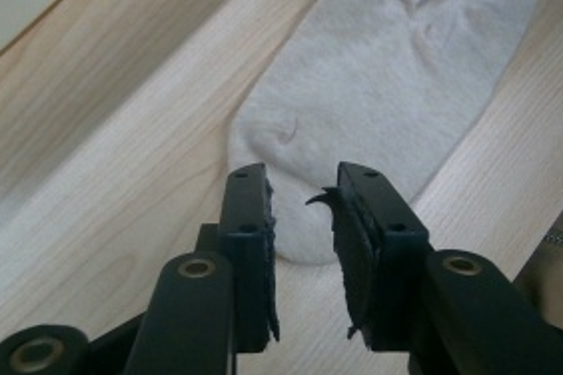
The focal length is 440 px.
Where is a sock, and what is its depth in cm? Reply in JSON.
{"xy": [370, 94], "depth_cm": 18.3}
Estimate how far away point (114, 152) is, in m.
0.163
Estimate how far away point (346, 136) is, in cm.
17.9
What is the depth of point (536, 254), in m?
0.235
